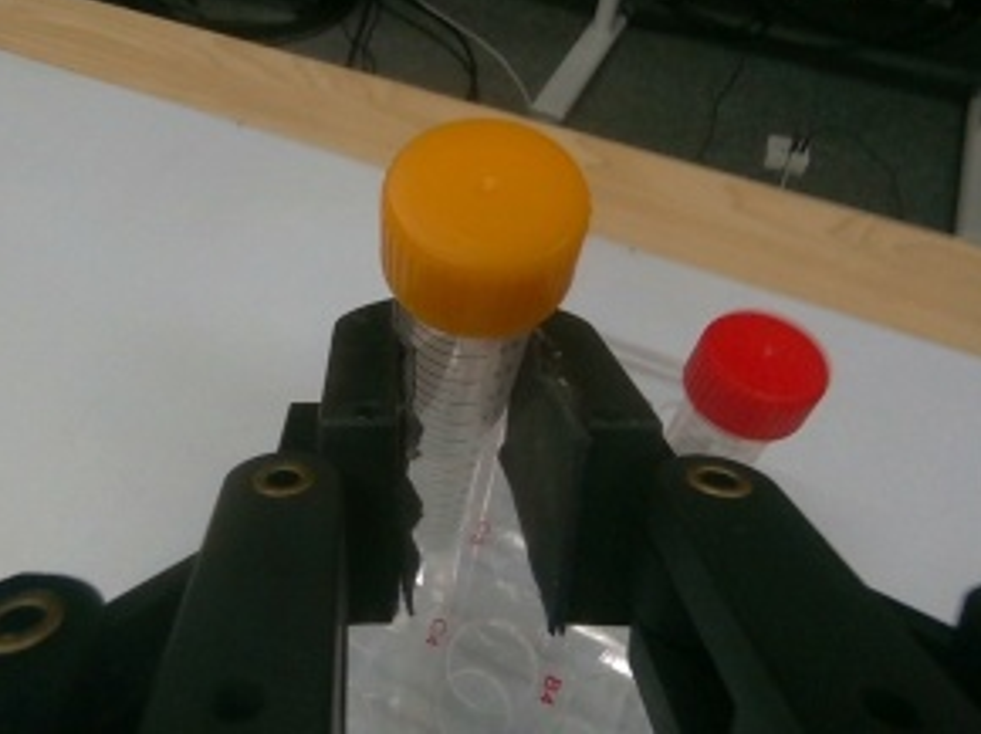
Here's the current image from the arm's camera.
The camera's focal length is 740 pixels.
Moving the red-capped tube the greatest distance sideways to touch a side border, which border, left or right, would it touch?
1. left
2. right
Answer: 1
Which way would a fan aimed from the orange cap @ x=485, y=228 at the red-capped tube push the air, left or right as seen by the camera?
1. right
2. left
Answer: 1
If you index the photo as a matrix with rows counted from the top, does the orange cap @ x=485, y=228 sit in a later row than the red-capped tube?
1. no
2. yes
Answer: 1
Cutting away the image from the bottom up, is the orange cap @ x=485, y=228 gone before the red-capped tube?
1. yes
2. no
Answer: 2
